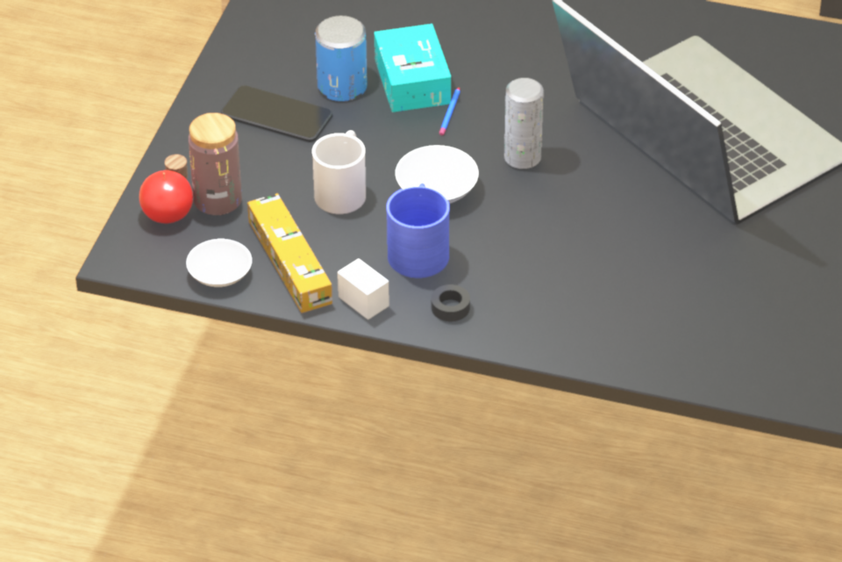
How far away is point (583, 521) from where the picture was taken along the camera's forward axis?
14.325ft

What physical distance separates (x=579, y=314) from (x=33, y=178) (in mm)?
1615

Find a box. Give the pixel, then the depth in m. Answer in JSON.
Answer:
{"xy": [289, 253], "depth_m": 3.714}

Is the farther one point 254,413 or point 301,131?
point 254,413

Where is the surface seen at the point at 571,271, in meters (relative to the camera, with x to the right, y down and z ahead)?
(0.209, -0.013, 3.741)

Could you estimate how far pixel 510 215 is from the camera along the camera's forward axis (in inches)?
150.59

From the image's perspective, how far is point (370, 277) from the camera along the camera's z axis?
12.018ft

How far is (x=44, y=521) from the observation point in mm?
4371

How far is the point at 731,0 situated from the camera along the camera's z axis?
5353 millimetres

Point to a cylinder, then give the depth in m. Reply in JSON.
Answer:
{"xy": [176, 165], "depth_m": 3.862}

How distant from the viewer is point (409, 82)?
3.96 meters

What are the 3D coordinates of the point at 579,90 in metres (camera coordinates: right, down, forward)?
(0.234, -0.282, 3.971)

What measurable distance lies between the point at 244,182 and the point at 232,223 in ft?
0.29

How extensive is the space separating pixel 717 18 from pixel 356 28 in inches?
23.05

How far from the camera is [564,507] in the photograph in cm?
438.7

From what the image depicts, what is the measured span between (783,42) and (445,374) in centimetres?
88.8

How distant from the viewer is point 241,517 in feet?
14.35

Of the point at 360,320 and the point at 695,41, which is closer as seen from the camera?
the point at 360,320

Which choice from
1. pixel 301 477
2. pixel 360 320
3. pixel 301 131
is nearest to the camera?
pixel 360 320
